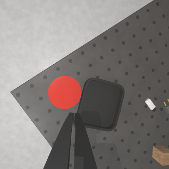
camera distance difference the point at (33, 167) vs the tray at (101, 104) = 30.8 inches
camera distance the block at (162, 155) minus the coaster at (64, 92) = 2.3 inches
front-most of the point at (49, 59), the point at (129, 109) = The point at (129, 109)
farther of the plug at (150, 105) and the point at (33, 131) = The point at (33, 131)
